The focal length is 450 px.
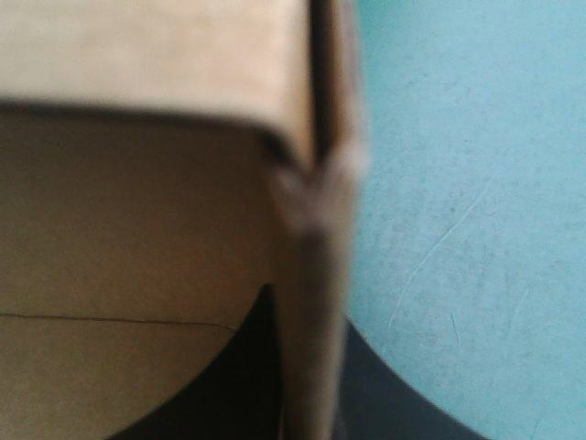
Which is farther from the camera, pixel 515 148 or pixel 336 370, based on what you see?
pixel 515 148

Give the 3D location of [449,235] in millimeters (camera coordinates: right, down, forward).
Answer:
(75, 17, 216)

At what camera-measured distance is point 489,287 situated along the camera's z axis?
8.10 inches

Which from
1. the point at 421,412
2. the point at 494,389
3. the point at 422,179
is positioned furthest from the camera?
the point at 422,179

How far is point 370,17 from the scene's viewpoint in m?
0.266

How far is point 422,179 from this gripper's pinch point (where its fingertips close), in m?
0.130

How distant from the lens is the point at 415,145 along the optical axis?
23.5 cm

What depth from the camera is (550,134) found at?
0.749ft

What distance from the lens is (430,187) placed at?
0.740 feet

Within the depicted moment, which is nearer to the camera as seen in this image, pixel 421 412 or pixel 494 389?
pixel 421 412

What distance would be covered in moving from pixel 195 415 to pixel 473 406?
164mm

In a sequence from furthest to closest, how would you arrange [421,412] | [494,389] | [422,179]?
1. [422,179]
2. [494,389]
3. [421,412]

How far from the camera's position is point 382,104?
0.804 ft

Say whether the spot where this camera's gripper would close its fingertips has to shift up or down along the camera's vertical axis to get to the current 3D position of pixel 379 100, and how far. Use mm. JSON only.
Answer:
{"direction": "up", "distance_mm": 85}

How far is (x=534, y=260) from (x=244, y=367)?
174 millimetres

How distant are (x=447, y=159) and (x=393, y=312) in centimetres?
8.2

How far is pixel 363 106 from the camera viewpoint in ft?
0.789

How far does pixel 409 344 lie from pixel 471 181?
3.34 inches

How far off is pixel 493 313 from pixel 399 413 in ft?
0.511

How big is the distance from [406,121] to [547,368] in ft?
0.428

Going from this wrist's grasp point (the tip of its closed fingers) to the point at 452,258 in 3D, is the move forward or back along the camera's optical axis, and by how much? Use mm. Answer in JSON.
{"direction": "forward", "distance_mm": 90}

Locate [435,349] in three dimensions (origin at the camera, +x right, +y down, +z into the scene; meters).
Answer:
(0.063, 0.066, 0.199)

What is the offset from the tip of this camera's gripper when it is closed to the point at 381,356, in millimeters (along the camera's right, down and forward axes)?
(38, 37, 78)

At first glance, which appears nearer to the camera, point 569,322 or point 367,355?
point 367,355

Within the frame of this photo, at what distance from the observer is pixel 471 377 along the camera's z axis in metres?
0.194

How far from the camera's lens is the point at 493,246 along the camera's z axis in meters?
0.212

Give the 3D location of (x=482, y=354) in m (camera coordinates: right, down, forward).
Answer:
(0.082, 0.067, 0.197)
